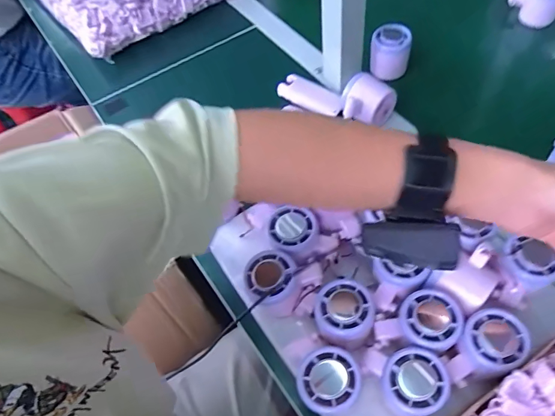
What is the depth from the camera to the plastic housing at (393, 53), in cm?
59.9
